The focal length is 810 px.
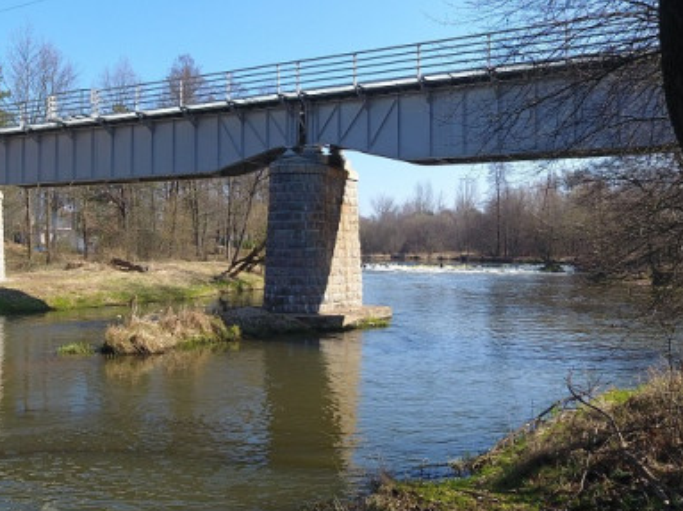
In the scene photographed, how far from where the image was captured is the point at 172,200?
58.4 m

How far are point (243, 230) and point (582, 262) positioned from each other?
4808cm

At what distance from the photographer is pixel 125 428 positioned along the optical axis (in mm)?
12013

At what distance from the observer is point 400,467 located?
9964 millimetres

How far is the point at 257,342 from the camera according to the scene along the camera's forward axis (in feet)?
76.8

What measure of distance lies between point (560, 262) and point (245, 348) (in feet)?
120

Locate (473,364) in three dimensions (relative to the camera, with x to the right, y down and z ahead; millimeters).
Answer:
(3047, 2575, 19751)

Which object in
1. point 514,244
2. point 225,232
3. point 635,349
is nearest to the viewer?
point 635,349

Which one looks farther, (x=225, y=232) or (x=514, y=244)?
(x=514, y=244)

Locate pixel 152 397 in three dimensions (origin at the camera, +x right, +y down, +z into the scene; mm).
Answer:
(-3471, 2629, 14516)

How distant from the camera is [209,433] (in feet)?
38.7

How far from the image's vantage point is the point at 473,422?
13.0 m

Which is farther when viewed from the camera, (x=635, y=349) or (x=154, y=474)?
(x=635, y=349)

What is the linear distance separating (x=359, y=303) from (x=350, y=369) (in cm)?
1129

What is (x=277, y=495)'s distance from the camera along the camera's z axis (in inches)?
345

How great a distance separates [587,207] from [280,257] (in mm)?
16509

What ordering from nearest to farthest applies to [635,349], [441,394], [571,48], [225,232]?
[571,48]
[441,394]
[635,349]
[225,232]

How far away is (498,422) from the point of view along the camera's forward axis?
1299cm

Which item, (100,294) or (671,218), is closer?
(671,218)

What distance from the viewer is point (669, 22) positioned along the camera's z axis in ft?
15.5

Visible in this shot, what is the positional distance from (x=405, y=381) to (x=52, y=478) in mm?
9025

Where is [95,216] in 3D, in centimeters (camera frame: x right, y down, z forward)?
(-1799, -289, 5742)

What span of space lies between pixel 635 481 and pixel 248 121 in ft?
80.8
